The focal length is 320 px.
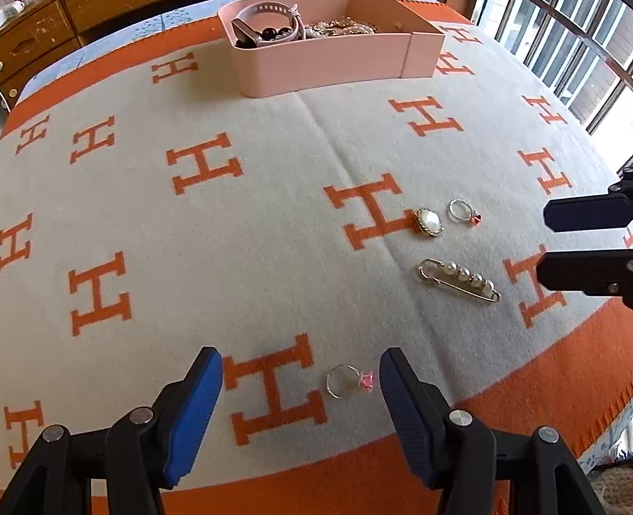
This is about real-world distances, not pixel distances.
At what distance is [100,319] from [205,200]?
96 mm

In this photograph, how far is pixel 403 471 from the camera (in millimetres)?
127

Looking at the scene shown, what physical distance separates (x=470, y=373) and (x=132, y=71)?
1.280 feet

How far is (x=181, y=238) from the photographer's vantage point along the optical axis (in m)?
0.17

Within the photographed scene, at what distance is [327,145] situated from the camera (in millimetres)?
206

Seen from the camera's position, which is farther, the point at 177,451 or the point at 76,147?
the point at 76,147

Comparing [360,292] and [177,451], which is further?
[360,292]

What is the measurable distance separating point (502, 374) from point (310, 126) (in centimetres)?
20.1

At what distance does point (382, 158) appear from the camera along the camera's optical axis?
203 mm

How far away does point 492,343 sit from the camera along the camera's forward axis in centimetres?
15.5

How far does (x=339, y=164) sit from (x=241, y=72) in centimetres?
10.6

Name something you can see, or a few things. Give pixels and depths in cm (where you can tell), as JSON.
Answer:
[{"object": "pink box", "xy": [330, 61], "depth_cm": 21.4}, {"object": "H-pattern blanket", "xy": [206, 243], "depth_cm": 17.3}, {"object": "pink-stone ring", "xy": [348, 382]}]

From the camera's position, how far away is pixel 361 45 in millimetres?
206

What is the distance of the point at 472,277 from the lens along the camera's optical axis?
168 mm

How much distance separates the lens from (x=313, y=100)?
226 mm

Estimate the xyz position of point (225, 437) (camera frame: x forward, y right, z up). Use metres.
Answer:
(0.131, -0.043, -0.086)

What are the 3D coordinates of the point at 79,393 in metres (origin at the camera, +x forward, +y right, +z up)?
(0.132, -0.134, -0.076)
